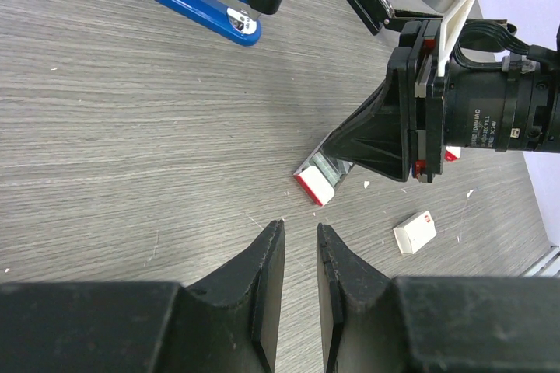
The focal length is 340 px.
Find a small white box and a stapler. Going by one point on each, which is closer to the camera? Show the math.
Small white box: at (415, 232), depth ≈ 36.4 cm
Stapler: at (228, 15), depth ≈ 28.0 cm
Compare the depths: 28.0 < 36.4
Closer to the camera: stapler
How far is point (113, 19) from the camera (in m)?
0.228
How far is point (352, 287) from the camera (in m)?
0.075
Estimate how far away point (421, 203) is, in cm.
41.3
